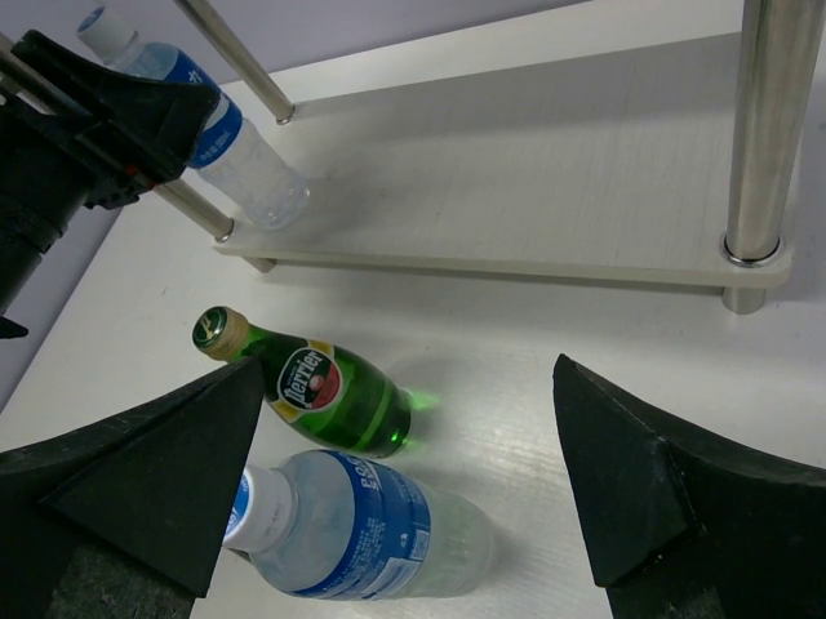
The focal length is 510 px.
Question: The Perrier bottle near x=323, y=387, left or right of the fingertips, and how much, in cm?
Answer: Probably 6 centimetres left.

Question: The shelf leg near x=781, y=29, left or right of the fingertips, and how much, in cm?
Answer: Probably 13 centimetres right.

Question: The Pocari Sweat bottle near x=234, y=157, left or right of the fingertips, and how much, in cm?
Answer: Probably 15 centimetres left.

